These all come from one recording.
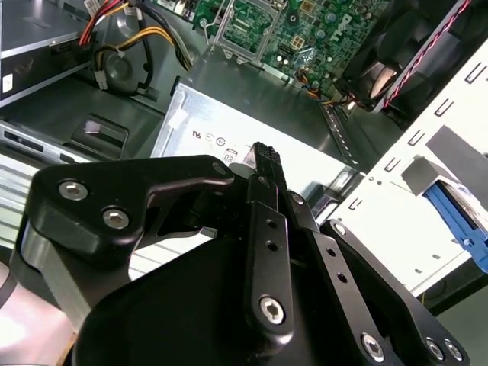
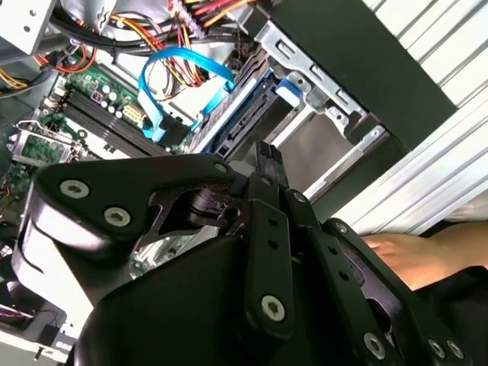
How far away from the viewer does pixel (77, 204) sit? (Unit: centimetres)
That's 6.8 centimetres.

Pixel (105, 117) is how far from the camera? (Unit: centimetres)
Maybe 34.6 centimetres.

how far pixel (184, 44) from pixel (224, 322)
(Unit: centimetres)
Approximately 24.9 centimetres.

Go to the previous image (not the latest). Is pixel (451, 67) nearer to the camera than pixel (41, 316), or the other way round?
That's pixel (451, 67).

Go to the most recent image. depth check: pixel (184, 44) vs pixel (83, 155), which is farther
Farther: pixel (83, 155)

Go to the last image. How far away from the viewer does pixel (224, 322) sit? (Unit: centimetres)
6.5 centimetres.

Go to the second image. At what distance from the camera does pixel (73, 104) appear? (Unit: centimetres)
About 34.3 centimetres.

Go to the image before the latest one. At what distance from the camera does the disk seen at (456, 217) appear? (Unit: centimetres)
The camera is 31.4 centimetres from the disk seen at (456, 217).

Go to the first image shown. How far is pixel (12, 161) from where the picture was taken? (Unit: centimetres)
Estimated at 21.6 centimetres.

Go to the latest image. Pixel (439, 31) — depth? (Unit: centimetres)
Somewhere near 32.3 centimetres.

